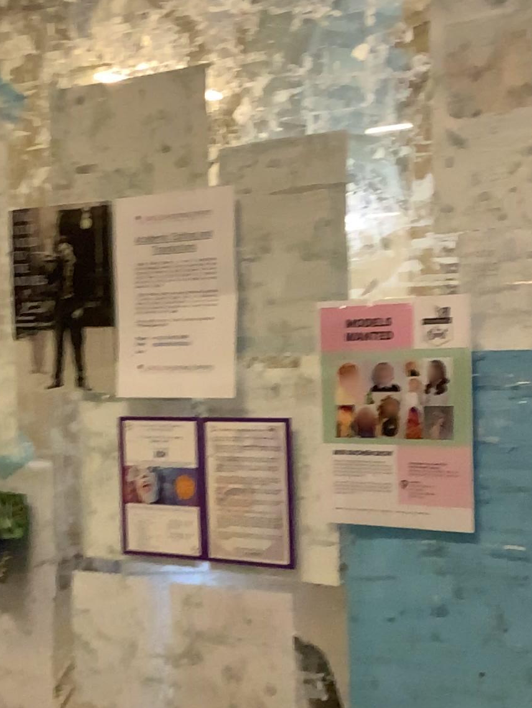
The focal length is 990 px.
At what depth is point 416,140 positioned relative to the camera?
1283mm

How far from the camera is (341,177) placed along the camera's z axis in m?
1.34

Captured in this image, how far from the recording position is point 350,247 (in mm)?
1324

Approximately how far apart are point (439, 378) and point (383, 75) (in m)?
0.40

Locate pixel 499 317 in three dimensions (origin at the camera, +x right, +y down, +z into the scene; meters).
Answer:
(0.29, -0.05, 1.24)

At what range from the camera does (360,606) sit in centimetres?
133

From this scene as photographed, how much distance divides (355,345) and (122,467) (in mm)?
432

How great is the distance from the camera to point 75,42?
5.07 feet

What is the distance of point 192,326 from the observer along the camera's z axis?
4.69 ft

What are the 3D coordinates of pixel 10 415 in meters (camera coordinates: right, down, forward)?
(-0.42, 0.10, 1.64)

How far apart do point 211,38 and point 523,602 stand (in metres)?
0.88

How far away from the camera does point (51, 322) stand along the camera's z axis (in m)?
1.56

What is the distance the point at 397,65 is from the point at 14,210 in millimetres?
674

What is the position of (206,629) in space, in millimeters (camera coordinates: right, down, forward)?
(-89, 411, 1462)

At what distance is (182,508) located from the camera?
4.75 feet

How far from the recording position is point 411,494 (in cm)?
127

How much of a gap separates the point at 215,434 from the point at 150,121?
0.48m
